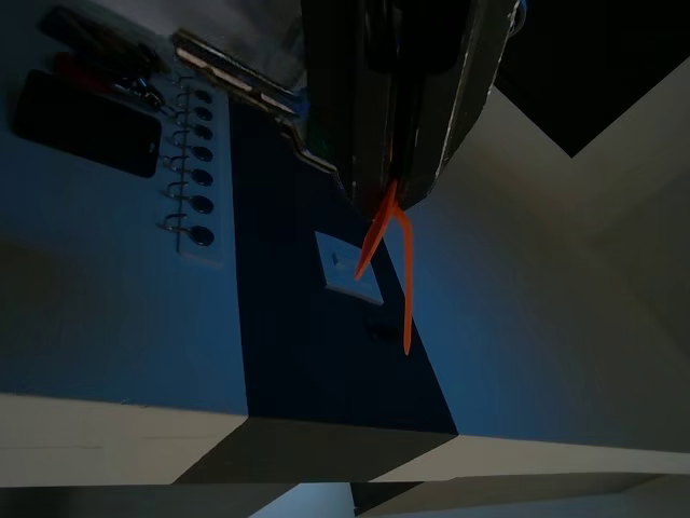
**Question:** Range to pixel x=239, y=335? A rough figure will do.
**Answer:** Around 367 mm.

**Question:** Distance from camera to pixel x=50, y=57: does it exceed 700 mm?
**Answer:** No.

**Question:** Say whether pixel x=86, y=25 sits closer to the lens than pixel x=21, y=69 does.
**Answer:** No.

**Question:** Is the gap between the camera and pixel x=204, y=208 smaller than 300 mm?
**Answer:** No.

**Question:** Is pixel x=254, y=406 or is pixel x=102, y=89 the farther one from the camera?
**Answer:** Pixel x=102, y=89.

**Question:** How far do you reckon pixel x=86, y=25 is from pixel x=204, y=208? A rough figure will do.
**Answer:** Around 269 mm.

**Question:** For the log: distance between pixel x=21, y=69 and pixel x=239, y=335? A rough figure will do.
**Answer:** Around 320 mm.

